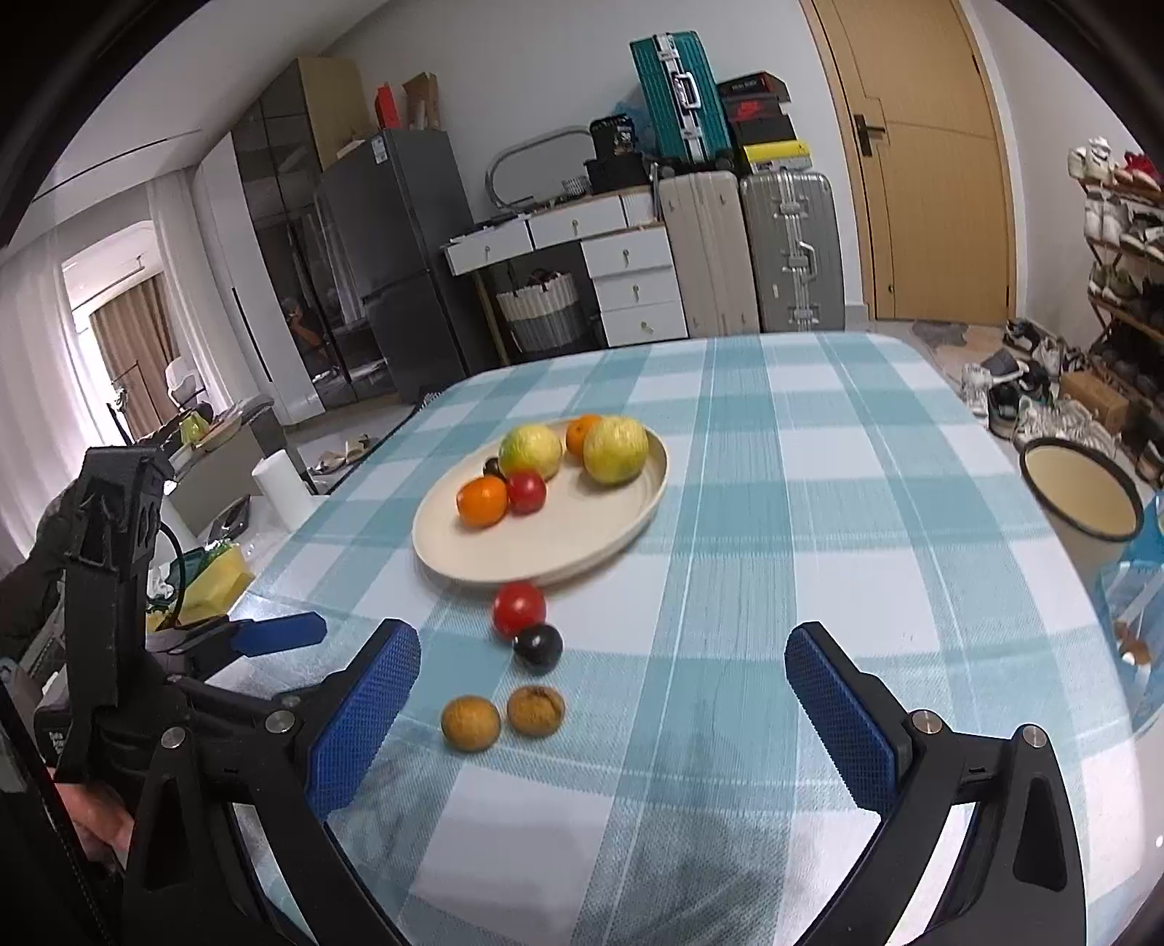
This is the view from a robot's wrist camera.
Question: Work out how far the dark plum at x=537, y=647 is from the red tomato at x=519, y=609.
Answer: They're about 2.6 cm apart.

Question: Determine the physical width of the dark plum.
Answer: Somewhere near 2.3 cm.

